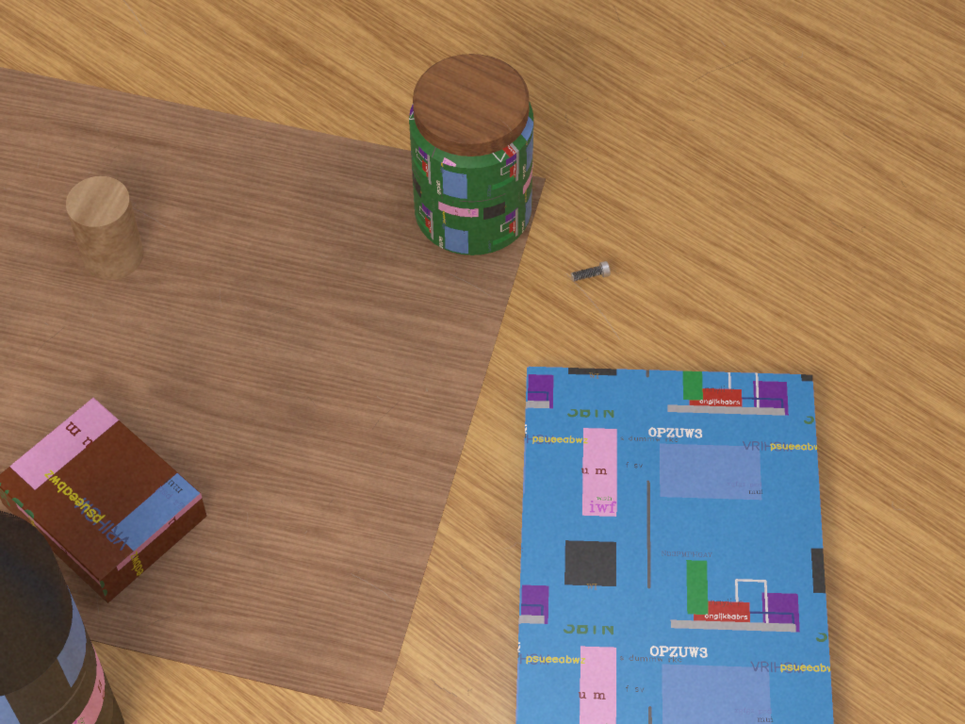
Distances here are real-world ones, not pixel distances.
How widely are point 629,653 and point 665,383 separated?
6.59 inches

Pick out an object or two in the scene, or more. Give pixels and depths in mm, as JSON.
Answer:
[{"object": "box", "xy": [101, 499], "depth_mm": 1054}]

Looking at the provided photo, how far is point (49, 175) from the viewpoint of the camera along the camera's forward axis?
120.7 cm

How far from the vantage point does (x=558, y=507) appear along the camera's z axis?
1065 mm

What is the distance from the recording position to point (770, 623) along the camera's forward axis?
1.028 meters

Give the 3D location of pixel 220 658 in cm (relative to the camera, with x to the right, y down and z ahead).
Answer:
(-13.9, 15.7, 103.5)

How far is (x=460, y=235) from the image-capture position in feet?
3.771

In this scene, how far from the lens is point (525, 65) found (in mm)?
1253

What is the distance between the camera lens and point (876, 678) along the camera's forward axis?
102.7 cm

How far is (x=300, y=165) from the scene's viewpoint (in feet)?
3.970

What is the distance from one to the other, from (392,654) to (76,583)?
6.97 inches

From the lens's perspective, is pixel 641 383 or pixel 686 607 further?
pixel 641 383

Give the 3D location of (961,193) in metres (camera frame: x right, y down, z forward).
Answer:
(0.293, -0.103, 1.196)

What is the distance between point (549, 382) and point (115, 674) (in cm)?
28.8

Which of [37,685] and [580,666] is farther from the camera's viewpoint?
[580,666]

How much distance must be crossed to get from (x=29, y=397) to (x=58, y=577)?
11.12 inches

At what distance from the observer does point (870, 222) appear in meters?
1.185

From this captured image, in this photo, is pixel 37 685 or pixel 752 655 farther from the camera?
pixel 752 655
